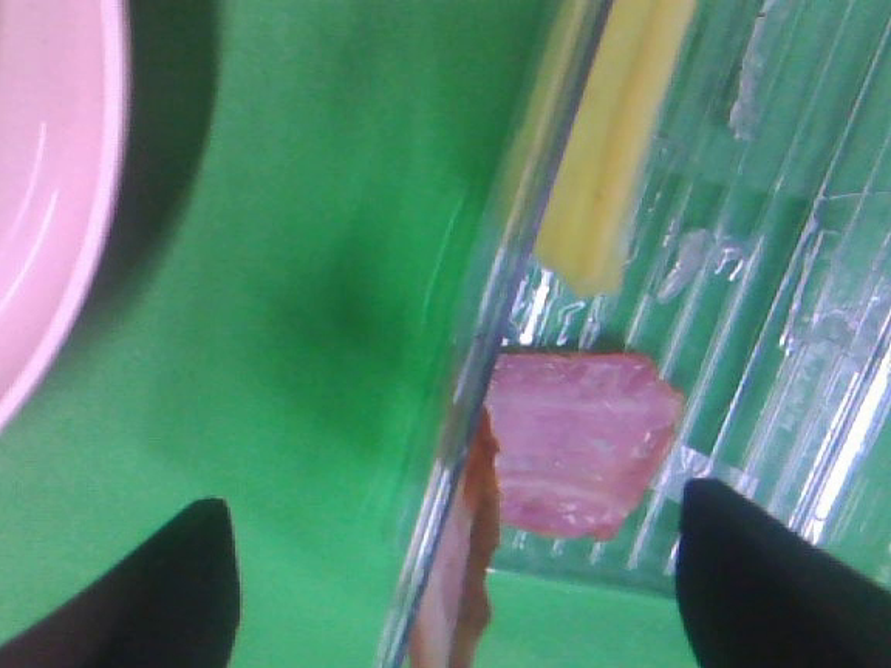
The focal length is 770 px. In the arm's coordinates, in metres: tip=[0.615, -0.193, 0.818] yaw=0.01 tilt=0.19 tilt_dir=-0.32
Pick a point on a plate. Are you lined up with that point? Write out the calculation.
Plate: pixel (37, 68)
Going straight down, the gripper lands at: (446, 544)
Gap right in the image ≈ -0.063 m
Gap up in the image ≈ 0.065 m
Image right, in the arm's axes = (cos(yaw), sin(yaw)) = (cos(0.01), sin(0.01)) = (1.000, 0.010)
Image up, in the arm's axes = (-sin(yaw), cos(yaw)) = (-0.010, 1.000)
Move = gap right × image right + gap up × image up = -0.063 × (1.000, 0.010) + 0.065 × (-0.010, 1.000) = (-0.064, 0.064) m
New position = tip + move = (0.615, -0.193) + (-0.064, 0.064) = (0.551, -0.129) m
Length of the move = √((-0.064)² + 0.064²) = 0.091 m
Lined up (within 0.02 m)? 0.091 ≥ 0.02, so no
